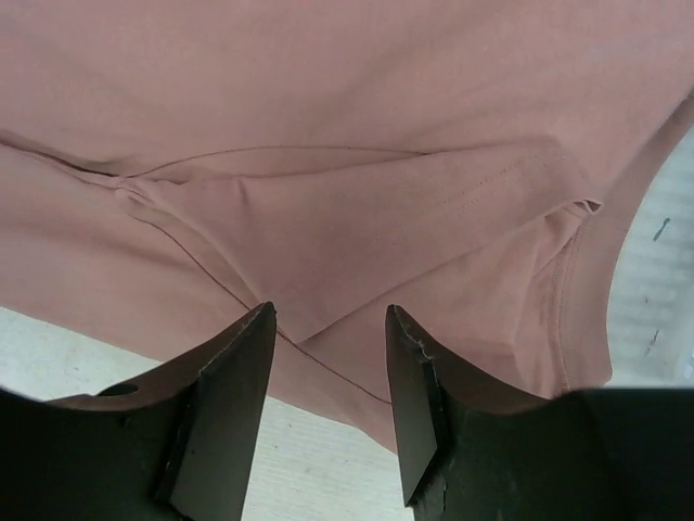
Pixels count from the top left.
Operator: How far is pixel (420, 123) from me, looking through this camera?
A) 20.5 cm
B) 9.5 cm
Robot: A) 20.5 cm
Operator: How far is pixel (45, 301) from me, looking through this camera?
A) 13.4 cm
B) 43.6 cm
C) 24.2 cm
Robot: C) 24.2 cm
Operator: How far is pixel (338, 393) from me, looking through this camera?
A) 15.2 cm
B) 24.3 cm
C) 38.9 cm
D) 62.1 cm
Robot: B) 24.3 cm
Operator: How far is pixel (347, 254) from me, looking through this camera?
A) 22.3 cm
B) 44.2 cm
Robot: A) 22.3 cm
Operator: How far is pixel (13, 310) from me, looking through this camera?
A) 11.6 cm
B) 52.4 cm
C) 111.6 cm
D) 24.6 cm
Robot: D) 24.6 cm
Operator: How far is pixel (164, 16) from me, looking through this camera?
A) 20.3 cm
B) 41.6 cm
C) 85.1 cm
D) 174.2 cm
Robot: A) 20.3 cm
